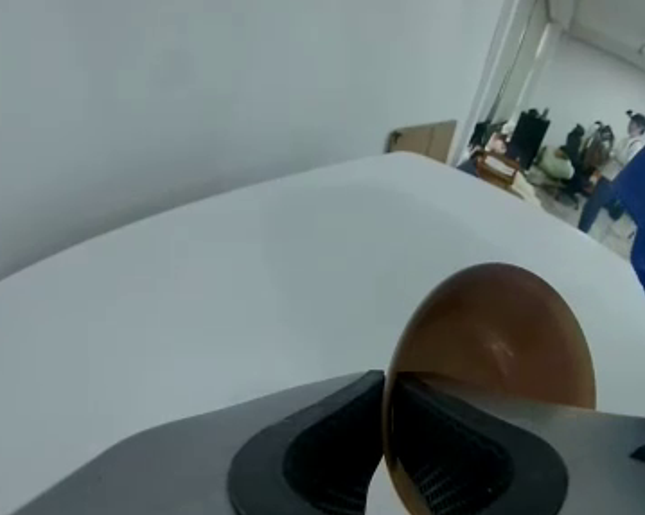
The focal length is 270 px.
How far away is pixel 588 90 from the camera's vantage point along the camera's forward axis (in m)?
2.41

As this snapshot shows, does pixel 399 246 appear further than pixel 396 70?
No

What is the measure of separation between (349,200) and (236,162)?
0.728 ft

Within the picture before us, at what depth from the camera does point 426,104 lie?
79.3 centimetres

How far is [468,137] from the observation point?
1287mm

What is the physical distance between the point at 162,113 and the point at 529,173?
13.908ft

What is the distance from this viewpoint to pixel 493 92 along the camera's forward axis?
201.2cm

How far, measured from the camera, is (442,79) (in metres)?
0.78

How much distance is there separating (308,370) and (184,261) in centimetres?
14.6

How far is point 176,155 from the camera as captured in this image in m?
0.36

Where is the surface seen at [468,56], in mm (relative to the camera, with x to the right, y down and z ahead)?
(548, -813, 818)

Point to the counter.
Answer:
(123,323)

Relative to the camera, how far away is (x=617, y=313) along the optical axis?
215 mm

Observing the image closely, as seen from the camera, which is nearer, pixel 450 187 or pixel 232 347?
pixel 232 347

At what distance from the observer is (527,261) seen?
27.7 cm

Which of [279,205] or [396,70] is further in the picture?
[396,70]

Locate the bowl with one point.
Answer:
(511, 341)

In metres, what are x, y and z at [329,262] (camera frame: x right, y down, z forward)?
(0.006, 0.005, 0.256)

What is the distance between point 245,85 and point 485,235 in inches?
16.10
